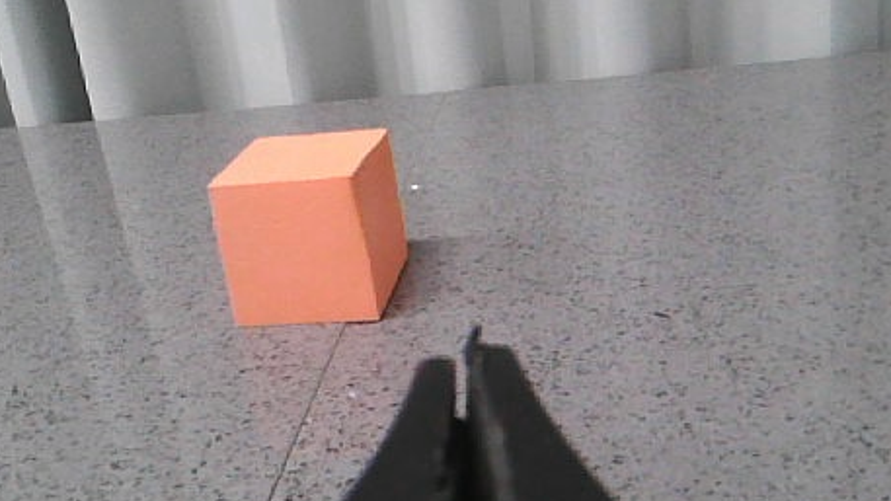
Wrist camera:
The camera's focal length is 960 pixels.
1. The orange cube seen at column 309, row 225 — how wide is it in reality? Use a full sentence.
From the image, the width of the orange cube seen at column 309, row 225 is estimated at 8.4 centimeters.
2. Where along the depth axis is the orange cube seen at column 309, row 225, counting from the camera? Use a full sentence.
The orange cube seen at column 309, row 225 is at a depth of 37.4 centimeters.
